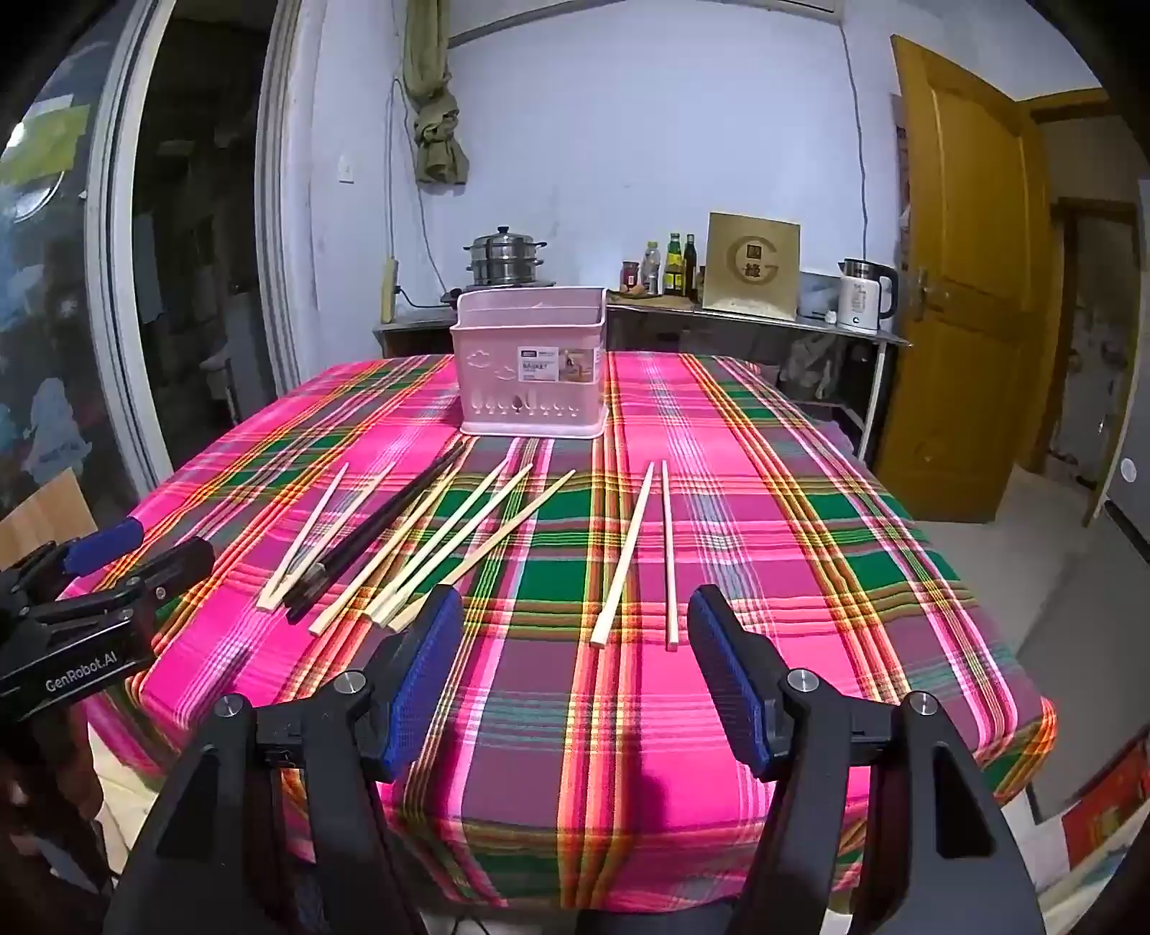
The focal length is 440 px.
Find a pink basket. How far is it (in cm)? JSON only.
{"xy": [529, 349], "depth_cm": 39.1}
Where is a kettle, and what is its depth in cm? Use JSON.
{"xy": [860, 287], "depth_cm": 105.4}
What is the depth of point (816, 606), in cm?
21.6
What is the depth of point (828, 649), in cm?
18.8
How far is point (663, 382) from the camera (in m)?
0.590
